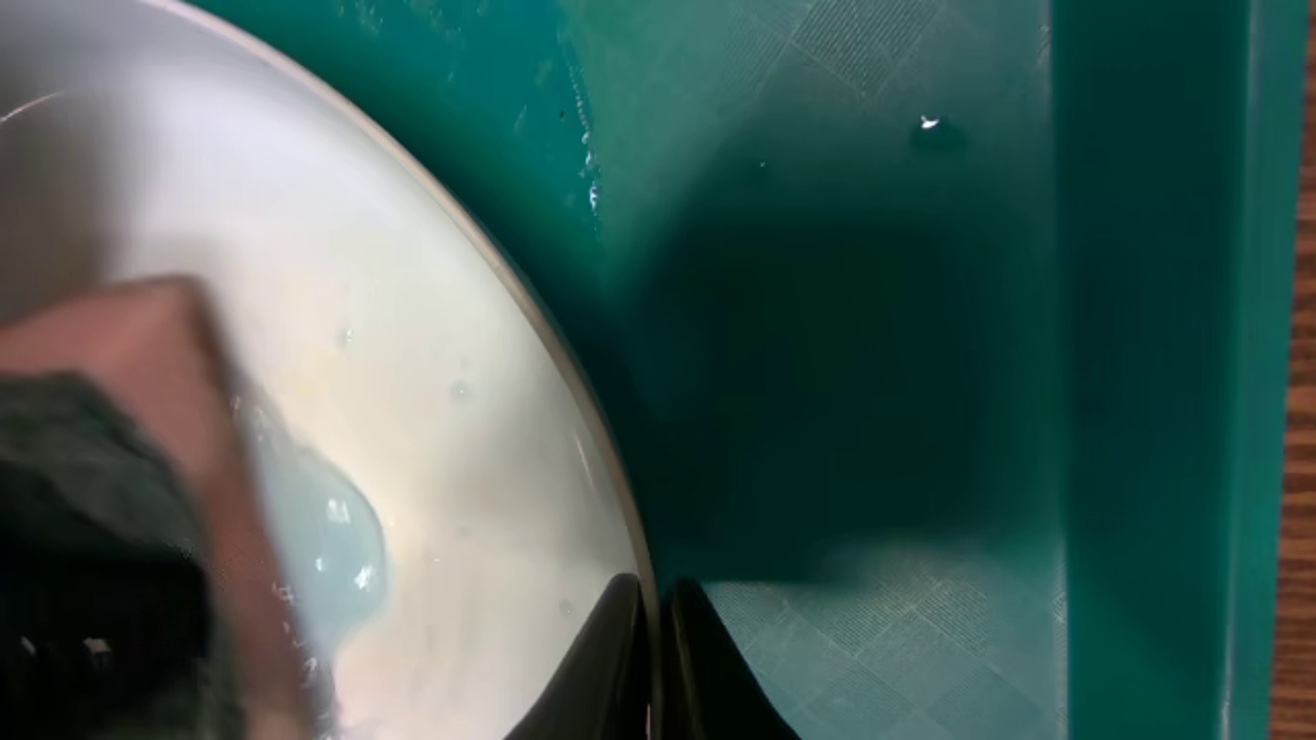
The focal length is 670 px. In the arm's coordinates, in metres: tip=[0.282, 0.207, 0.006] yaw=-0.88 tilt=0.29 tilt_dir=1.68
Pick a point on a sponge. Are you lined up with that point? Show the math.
Sponge: pixel (124, 473)
Going straight down, the gripper lands at: (670, 566)
Gap right in the image ≈ -0.086 m
Gap up in the image ≈ 0.013 m
Image right, in the arm's axes = (cos(yaw), sin(yaw)) = (cos(-0.88), sin(-0.88)) = (0.637, -0.771)
Image up, in the arm's axes = (-sin(yaw), cos(yaw)) = (0.771, 0.637)
Move = gap right · image right + gap up · image up = -0.086 · (0.637, -0.771) + 0.013 · (0.771, 0.637) = (-0.045, 0.075) m
New position = tip + move = (0.282, 0.207) + (-0.045, 0.075) = (0.237, 0.282) m
Length of the move = √((-0.045)² + 0.075²) = 0.087 m
Lined up (within 0.02 m)? 0.087 ≥ 0.02, so no
